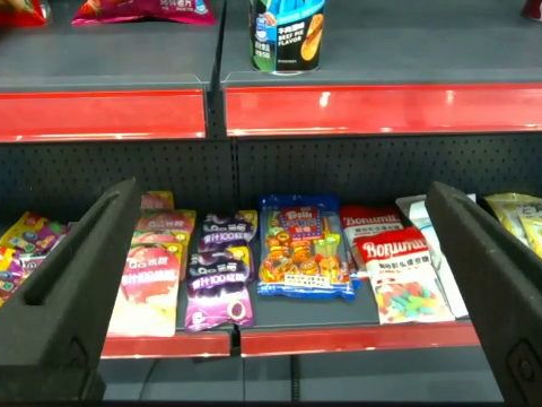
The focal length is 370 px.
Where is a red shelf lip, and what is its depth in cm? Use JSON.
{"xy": [478, 107], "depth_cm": 31.3}
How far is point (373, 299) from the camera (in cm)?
62.0
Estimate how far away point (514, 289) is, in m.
0.08
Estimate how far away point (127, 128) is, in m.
0.31
